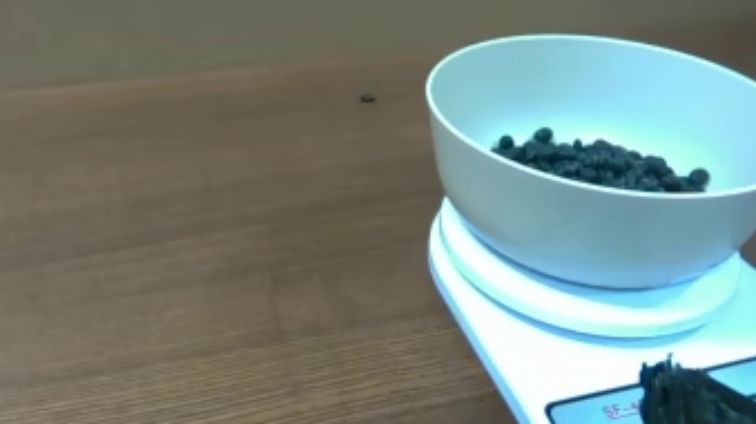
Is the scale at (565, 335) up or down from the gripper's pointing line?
Down.

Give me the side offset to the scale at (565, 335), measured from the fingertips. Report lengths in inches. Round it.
Right 4 inches.

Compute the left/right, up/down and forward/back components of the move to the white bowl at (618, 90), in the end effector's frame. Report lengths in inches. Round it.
Right 6 inches, then down 3 inches, then forward 12 inches.

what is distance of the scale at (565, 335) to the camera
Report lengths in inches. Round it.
12 inches.

